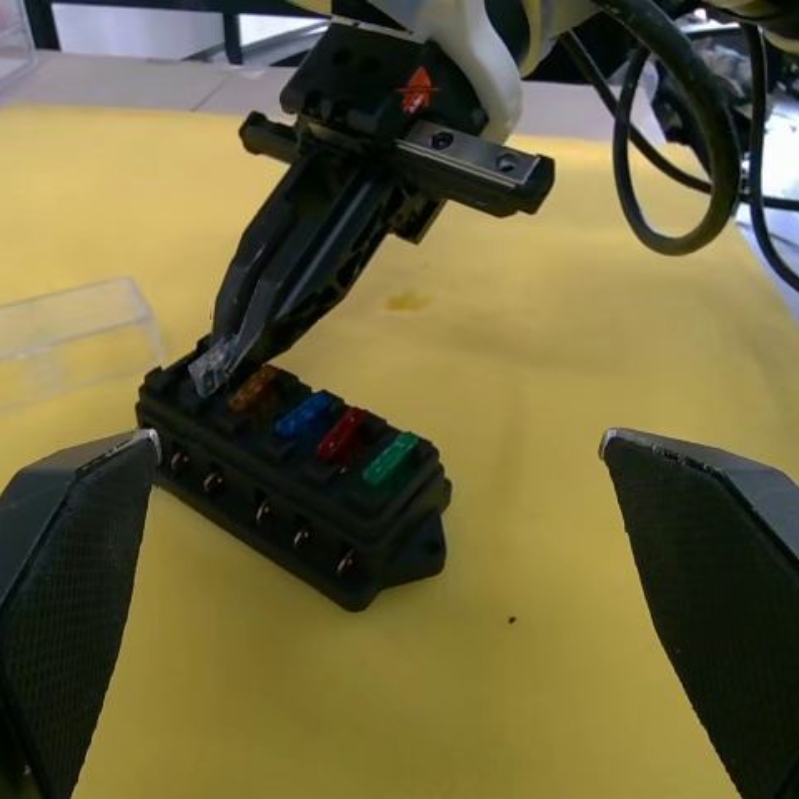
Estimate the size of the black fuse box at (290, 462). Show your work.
True size ≈ 10.1 cm
Endpoints: (151, 372), (443, 561)
Apparent size = √((443 - 151)² + (561 - 372)²) = 348 px
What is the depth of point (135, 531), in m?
0.093
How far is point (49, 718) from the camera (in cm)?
6.5
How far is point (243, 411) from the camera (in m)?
0.186
